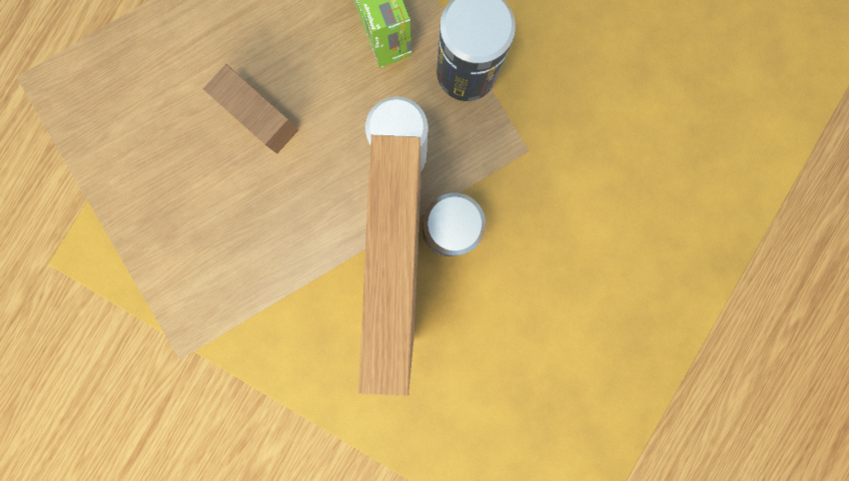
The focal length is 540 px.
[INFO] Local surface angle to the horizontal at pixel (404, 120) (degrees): 0 deg
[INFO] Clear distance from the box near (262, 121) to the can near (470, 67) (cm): 16.1 centimeters
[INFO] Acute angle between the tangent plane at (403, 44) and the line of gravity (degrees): 0 deg
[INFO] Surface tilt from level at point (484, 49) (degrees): 0 deg
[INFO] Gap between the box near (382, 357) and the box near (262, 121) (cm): 11.8 centimeters
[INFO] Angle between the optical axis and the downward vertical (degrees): 2 deg
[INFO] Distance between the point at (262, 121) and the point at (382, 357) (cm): 31.0 centimeters
